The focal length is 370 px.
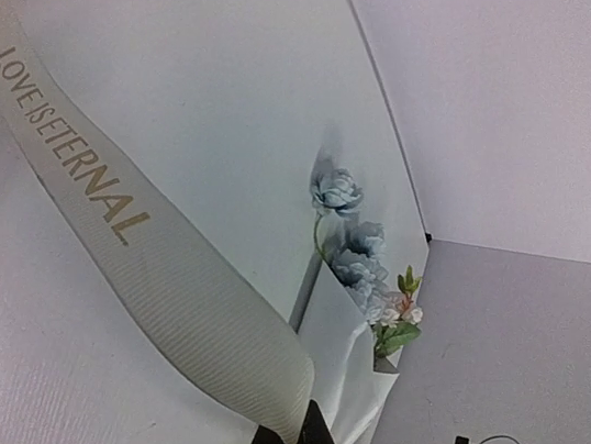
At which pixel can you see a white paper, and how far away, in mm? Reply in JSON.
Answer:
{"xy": [355, 345], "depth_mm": 361}

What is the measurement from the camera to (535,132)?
0.522 m

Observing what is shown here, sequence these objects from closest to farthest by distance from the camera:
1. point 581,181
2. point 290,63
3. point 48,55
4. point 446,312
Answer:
point 48,55, point 290,63, point 581,181, point 446,312

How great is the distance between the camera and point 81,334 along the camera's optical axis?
18.4 cm

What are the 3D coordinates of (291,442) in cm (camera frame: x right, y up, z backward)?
(-0.1, -4.8, -7.2)

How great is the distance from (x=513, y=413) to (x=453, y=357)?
0.220 metres

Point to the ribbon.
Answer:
(163, 279)

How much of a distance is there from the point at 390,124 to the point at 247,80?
0.357m

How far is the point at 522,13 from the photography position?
0.356 metres

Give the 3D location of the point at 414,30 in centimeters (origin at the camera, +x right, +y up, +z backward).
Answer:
(16.7, 26.8, -45.9)

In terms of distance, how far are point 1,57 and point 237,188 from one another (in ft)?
0.640

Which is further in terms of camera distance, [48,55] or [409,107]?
[409,107]

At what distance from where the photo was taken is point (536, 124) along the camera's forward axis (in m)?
0.507

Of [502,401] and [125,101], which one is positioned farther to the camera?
[502,401]

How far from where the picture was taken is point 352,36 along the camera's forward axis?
0.427 m

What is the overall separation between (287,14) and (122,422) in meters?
0.358

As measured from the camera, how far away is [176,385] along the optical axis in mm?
252

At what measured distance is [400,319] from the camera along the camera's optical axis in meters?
0.471

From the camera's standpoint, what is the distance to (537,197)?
66.6cm
